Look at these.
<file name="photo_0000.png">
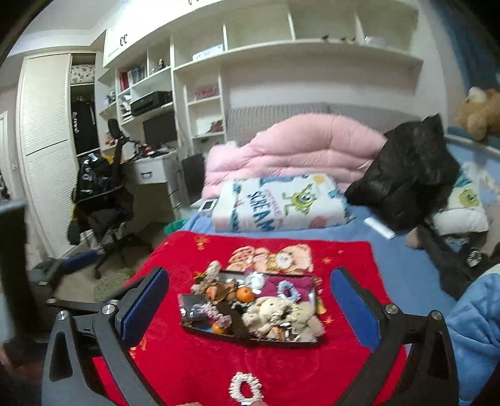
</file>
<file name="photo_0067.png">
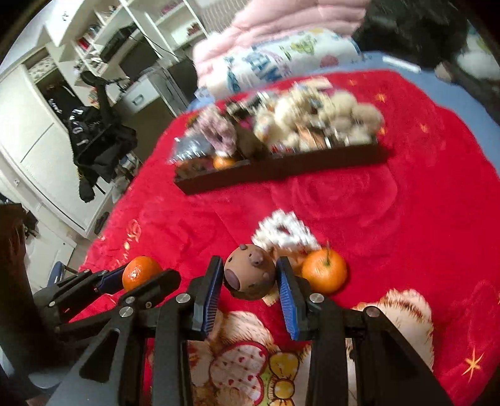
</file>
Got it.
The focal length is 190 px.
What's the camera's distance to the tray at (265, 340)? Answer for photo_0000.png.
0.341 metres.

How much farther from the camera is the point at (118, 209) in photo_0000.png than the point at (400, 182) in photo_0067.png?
0.954 metres.

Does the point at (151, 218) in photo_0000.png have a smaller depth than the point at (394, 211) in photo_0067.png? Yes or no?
No.

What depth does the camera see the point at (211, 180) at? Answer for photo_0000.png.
1.237 metres.

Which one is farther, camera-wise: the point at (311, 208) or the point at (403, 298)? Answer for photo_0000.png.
The point at (311, 208).

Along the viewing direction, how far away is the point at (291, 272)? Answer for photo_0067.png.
0.095 metres.

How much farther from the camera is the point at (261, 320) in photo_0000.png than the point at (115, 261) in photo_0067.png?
0.082 metres.

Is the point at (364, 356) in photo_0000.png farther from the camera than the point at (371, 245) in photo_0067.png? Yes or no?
Yes.

